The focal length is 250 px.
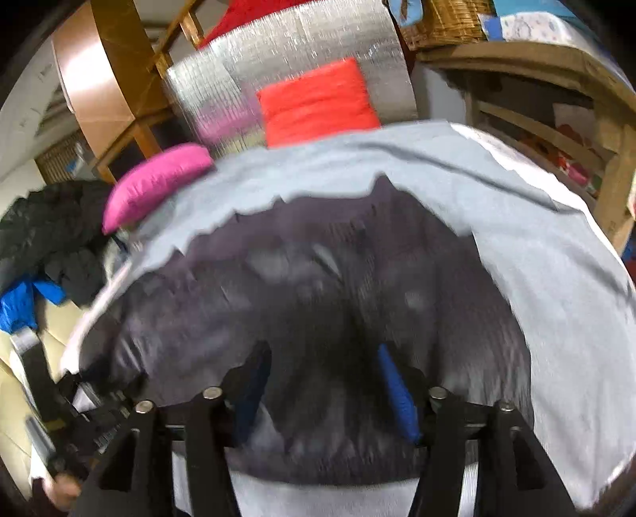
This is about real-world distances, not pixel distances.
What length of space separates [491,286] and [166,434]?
0.611 ft

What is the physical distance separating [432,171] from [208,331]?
14.86 inches

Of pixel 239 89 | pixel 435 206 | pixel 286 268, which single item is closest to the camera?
pixel 286 268

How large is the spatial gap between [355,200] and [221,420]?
25.2cm

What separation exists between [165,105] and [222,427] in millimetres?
1299

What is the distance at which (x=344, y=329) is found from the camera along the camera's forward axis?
149mm

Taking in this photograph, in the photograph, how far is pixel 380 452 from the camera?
10.2 cm

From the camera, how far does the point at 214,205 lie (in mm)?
548

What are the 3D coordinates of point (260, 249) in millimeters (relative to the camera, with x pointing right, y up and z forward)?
(-57, 29, 217)

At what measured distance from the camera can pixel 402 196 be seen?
230 millimetres

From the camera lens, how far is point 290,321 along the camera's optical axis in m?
0.156

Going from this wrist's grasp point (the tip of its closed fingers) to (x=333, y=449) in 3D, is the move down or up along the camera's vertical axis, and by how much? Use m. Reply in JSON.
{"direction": "down", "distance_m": 0.055}

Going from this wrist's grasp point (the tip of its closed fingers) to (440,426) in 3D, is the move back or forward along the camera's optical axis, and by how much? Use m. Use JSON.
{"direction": "back", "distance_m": 0.073}

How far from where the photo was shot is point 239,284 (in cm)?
18.3

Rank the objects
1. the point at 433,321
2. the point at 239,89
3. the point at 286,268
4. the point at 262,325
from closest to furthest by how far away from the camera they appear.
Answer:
the point at 433,321, the point at 262,325, the point at 286,268, the point at 239,89

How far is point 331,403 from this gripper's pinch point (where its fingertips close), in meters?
0.032

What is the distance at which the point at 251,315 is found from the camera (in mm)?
162

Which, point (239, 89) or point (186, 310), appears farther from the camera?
point (239, 89)

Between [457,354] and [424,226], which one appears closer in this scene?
[457,354]

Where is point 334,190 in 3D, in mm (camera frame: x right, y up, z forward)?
(20, 148, 383)

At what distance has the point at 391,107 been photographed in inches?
30.05

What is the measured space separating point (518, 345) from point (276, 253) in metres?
0.189

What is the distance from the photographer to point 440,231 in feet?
0.596

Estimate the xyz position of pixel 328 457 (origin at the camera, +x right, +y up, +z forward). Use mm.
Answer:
(3, -96, 108)

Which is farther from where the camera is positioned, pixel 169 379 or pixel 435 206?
pixel 435 206

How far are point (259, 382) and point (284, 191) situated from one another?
421mm

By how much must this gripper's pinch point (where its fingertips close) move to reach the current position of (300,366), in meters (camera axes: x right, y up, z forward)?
(-0.014, -0.014, 0.009)
